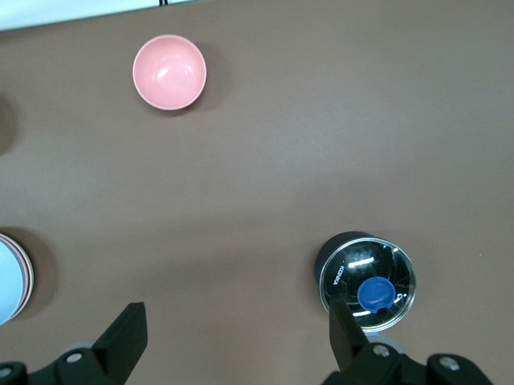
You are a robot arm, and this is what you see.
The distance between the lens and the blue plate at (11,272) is 0.604 metres.
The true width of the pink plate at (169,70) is 0.138 metres.
